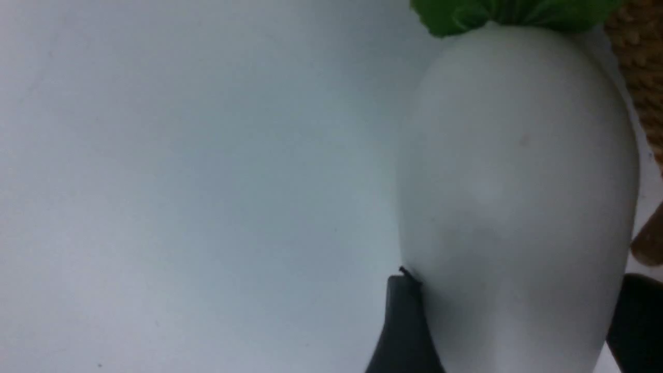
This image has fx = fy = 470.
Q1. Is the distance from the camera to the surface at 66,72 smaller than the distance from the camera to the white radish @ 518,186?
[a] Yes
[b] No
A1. b

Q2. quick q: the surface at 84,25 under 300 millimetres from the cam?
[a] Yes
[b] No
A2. a

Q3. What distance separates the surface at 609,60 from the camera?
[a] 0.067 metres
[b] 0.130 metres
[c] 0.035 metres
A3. b

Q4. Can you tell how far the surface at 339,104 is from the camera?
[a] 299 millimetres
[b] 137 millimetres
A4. b

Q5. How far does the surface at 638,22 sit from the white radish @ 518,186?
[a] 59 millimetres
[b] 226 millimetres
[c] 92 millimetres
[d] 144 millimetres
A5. a

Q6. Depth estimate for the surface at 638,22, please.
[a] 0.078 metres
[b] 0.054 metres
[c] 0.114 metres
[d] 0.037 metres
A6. c

